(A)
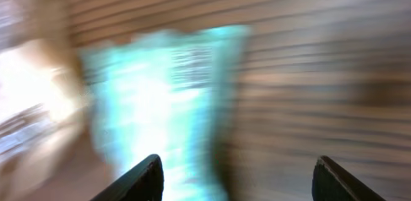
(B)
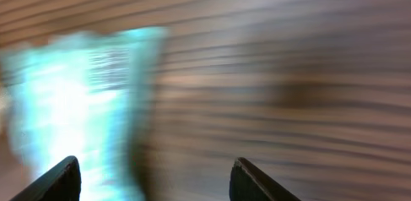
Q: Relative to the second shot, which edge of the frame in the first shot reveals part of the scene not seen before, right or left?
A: left
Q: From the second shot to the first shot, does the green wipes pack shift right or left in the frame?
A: right
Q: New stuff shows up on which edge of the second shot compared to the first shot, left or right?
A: right
